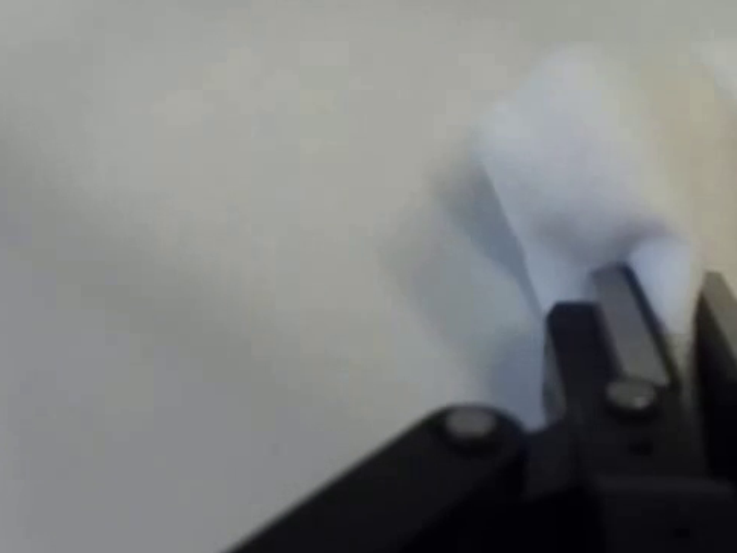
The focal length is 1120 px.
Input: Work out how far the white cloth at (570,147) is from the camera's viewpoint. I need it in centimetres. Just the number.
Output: 16.6
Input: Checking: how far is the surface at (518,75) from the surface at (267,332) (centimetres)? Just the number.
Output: 6.1
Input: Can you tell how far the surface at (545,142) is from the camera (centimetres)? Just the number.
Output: 16.8
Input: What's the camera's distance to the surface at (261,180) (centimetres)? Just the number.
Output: 18.0
